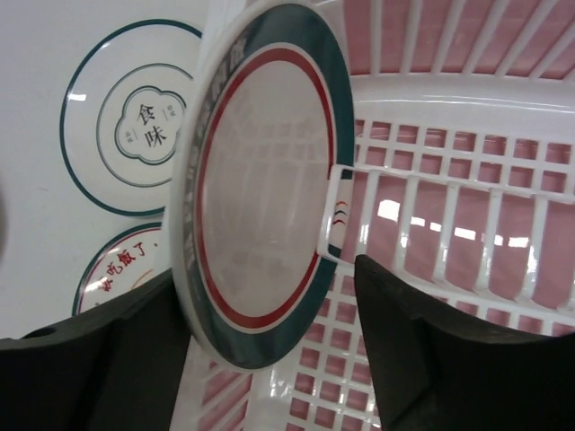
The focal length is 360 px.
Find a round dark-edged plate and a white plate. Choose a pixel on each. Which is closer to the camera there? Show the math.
Round dark-edged plate: at (300, 99), depth ≈ 17.8 cm
White plate: at (130, 89), depth ≈ 33.5 cm
Compare the depths: 17.8 < 33.5
Closer to the camera: round dark-edged plate
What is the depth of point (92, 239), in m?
0.34
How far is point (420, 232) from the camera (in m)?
0.25
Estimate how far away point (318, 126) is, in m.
0.20
